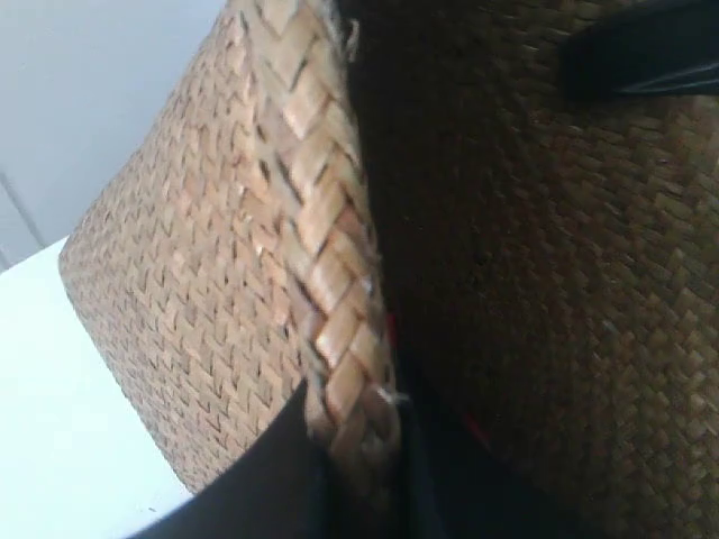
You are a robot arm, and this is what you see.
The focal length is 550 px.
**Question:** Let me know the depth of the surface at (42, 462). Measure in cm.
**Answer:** approx. 43.9 cm

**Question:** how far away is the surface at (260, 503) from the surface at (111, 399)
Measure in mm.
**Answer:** approx. 470 mm

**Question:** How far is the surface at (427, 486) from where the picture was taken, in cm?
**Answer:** approx. 6.9 cm

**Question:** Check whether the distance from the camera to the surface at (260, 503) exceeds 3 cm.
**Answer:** yes

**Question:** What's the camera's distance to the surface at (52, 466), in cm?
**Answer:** approx. 43.5 cm

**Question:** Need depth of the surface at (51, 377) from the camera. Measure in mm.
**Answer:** approx. 503 mm

